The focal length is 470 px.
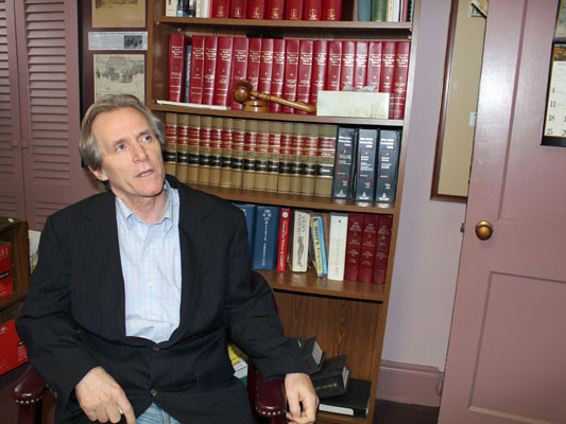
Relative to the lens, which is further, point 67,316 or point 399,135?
point 399,135

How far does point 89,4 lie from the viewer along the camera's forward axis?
2.51 metres

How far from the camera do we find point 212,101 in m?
1.95

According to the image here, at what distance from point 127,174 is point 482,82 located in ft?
4.21

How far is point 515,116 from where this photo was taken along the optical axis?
1714mm

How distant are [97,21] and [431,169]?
1.92 meters

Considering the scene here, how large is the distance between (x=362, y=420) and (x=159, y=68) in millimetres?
1710

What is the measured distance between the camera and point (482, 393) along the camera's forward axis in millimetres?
1942

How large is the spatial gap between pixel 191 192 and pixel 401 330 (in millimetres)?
1395

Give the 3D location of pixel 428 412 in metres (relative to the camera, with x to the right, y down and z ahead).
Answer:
(0.71, 0.98, 2.30)

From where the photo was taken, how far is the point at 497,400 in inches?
75.9

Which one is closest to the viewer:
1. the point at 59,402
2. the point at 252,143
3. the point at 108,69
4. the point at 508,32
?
the point at 59,402

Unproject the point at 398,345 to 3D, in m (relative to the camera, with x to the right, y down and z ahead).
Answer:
(0.58, 0.67, 2.37)

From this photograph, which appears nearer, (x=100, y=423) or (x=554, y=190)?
(x=100, y=423)

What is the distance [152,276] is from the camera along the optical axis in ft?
4.41

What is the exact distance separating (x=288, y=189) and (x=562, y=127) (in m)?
1.03

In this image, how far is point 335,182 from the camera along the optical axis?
1927 mm

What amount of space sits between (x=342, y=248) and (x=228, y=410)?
866mm

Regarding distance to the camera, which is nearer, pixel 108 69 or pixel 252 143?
pixel 252 143

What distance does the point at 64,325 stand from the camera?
52.0 inches

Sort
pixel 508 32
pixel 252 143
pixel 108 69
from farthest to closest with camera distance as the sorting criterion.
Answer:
1. pixel 108 69
2. pixel 252 143
3. pixel 508 32

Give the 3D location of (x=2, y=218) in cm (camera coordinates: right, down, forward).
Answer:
(-125, 3, 204)

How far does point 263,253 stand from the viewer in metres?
2.02
